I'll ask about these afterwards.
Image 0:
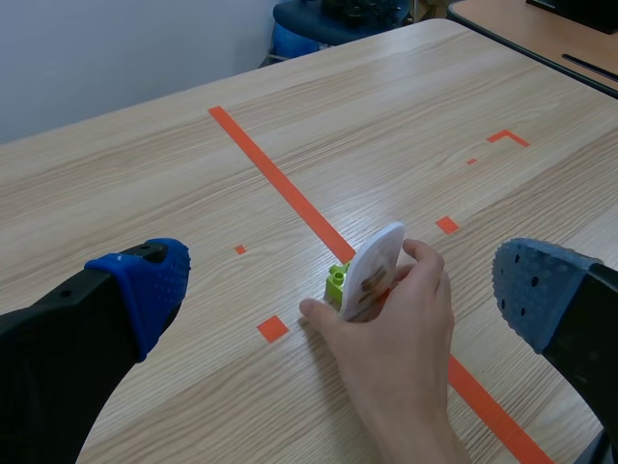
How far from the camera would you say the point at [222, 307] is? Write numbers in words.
thirty-three centimetres

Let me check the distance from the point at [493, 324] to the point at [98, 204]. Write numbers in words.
forty-one centimetres

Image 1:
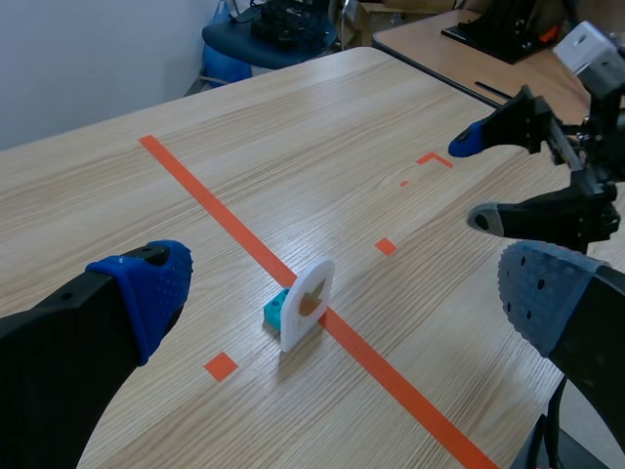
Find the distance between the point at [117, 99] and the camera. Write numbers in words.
one hundred twenty-nine centimetres

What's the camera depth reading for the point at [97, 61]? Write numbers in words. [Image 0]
one hundred five centimetres

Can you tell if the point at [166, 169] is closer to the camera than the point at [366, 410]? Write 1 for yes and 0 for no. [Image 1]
0

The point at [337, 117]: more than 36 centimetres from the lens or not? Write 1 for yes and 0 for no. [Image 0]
1

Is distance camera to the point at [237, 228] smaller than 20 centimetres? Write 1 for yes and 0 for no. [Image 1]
0

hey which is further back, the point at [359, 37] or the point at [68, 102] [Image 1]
the point at [359, 37]

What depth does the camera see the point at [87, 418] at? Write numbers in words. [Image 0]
eight centimetres

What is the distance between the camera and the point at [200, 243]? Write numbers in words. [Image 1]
forty centimetres

